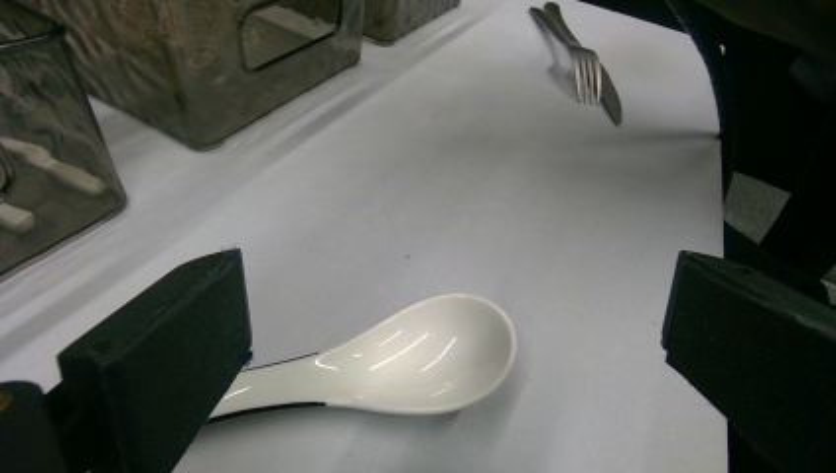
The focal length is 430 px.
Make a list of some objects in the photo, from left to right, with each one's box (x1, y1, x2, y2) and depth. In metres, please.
clear plastic bin: [0, 0, 126, 276], 0.162 m
clear plastic bin: [22, 0, 363, 150], 0.200 m
white spoon: [211, 294, 517, 420], 0.165 m
silver fork: [530, 2, 601, 104], 0.339 m
silver knife: [530, 2, 623, 126], 0.422 m

